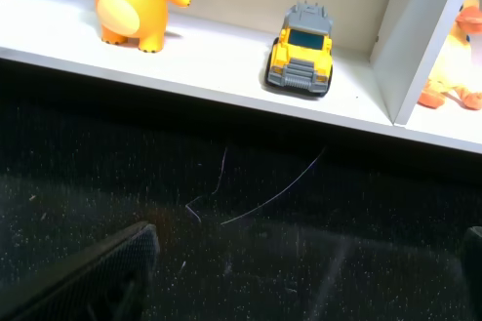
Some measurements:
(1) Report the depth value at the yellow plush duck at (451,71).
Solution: 344mm
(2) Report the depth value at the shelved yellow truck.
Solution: 279mm
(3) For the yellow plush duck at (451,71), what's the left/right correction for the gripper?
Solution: 158mm right
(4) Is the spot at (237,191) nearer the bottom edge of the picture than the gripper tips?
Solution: no
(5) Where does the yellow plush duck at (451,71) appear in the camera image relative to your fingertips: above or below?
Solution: above
